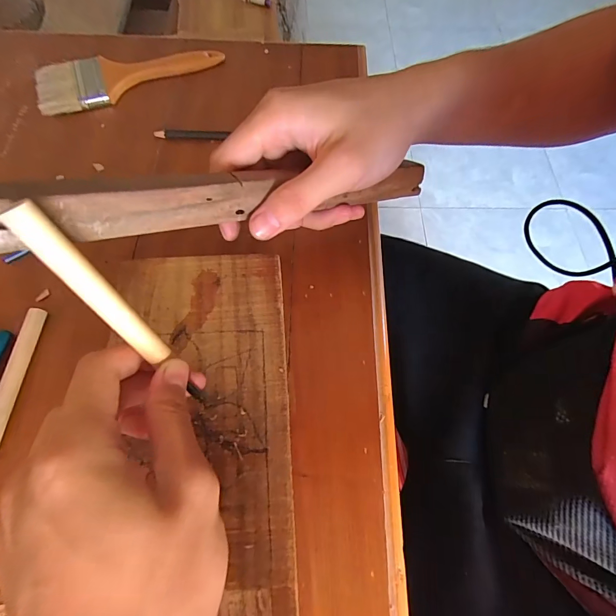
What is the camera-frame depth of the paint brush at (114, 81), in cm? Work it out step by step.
Opposite edges: (36, 90), (225, 59)
Actual size parallel to the image plane: about 20.7 cm
Size in pixels = sqrt((225 - 36)^2 + (90 - 59)^2) = 192 px
Focal length: about 360 px
Depth = focal length * actual size / size in pixels = 360 * 20.7 / 192 = 38.8 cm
